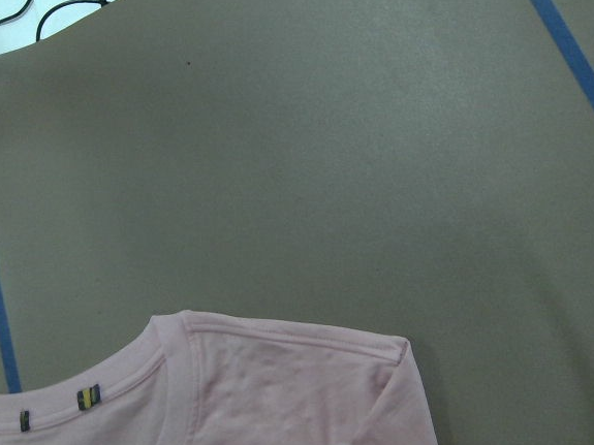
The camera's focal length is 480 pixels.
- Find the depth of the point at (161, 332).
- 11.8 in
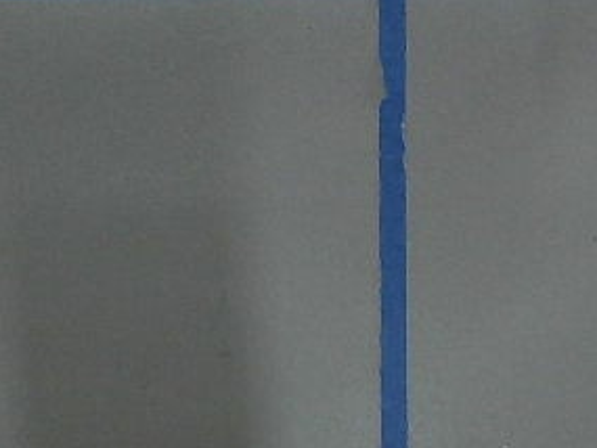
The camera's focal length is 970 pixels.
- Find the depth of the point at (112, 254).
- 14.5 in
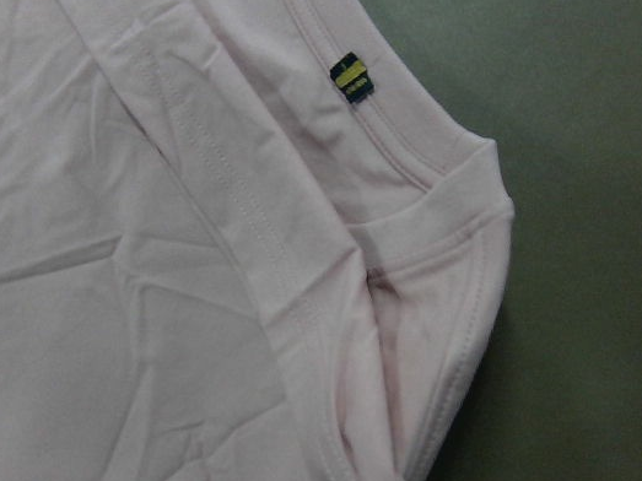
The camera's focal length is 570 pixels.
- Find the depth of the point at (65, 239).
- 9.5 in
